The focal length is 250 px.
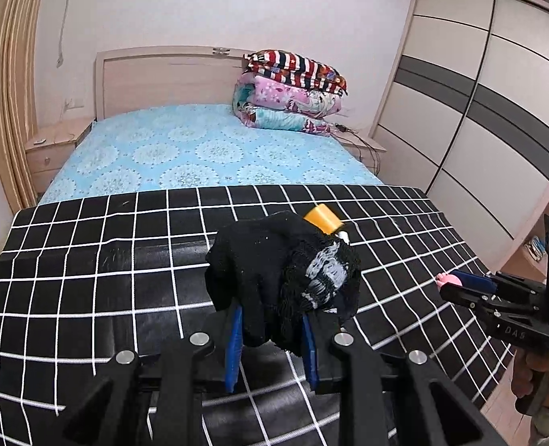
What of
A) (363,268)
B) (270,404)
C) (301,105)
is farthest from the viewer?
(301,105)

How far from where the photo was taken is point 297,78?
130.3 centimetres

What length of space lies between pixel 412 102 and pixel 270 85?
4.298ft

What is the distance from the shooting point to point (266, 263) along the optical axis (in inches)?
4.12

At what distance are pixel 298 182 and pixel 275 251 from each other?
3.036ft

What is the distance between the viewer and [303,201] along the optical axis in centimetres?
41.6

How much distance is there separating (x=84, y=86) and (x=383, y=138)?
254.1 cm

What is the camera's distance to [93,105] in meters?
1.26

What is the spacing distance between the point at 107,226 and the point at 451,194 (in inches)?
78.09

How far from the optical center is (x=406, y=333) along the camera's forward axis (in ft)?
0.85

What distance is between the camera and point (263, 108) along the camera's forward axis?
1.38 m

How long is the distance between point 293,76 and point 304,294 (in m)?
1.50

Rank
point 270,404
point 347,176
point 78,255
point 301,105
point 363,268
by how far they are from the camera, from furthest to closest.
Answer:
point 301,105
point 347,176
point 363,268
point 78,255
point 270,404

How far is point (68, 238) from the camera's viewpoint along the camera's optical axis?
0.804 ft

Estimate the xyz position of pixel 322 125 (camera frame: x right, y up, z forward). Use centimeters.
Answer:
(32.6, 66.5, 156.7)

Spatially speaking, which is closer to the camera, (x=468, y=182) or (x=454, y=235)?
(x=454, y=235)

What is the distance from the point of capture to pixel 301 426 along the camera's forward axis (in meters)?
0.16

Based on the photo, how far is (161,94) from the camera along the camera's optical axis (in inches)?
55.78

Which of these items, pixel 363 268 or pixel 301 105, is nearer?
pixel 363 268

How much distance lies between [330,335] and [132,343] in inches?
7.89

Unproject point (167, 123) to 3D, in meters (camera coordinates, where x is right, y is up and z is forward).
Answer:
(-0.615, 0.580, 1.246)

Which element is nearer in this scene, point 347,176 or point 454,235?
point 454,235

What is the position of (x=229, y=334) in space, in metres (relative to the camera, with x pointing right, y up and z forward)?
(-0.016, -0.039, 0.080)
